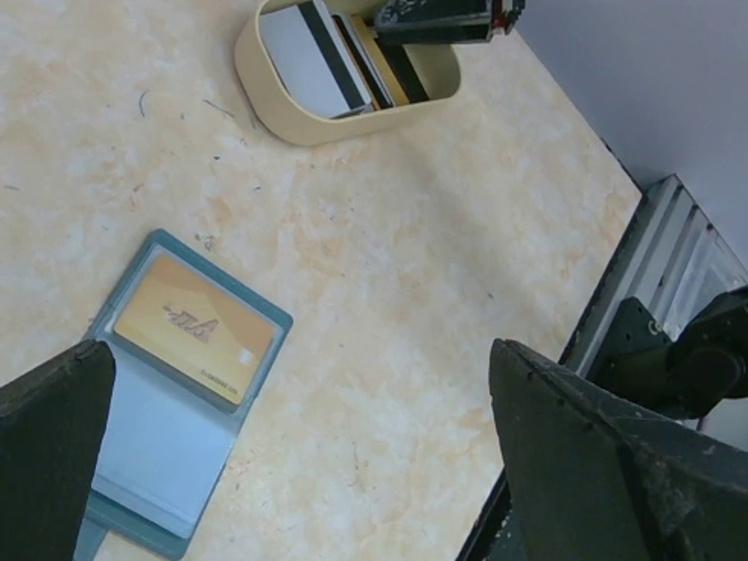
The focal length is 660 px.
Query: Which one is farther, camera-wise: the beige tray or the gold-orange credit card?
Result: the beige tray
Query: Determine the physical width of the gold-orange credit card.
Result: 0.055 meters
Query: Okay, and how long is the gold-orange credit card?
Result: 0.087 meters
